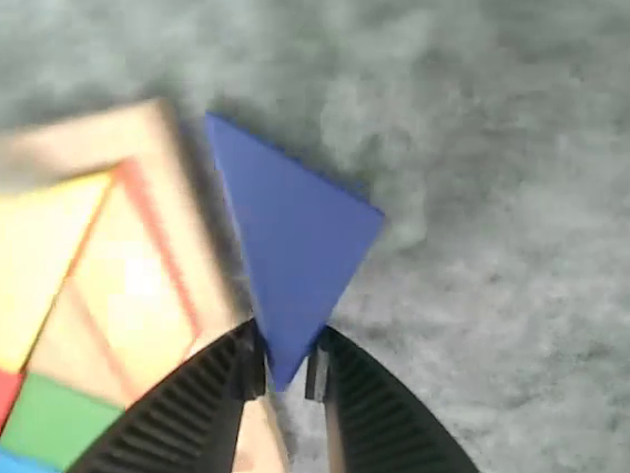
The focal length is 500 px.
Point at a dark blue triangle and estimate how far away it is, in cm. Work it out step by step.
Pixel: (291, 238)
Edge pixels: (242, 252), (382, 215)
Span in pixels = sqrt((382 - 242)^2 + (252 - 215)^2) = 145 px
Real span ≈ 3.3 cm
Distance = focal length * real span / span in pixels = 500 * 3.3 / 145 = 11.4 cm
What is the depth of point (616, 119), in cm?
11.5
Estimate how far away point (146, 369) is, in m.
0.136
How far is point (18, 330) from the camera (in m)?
0.132
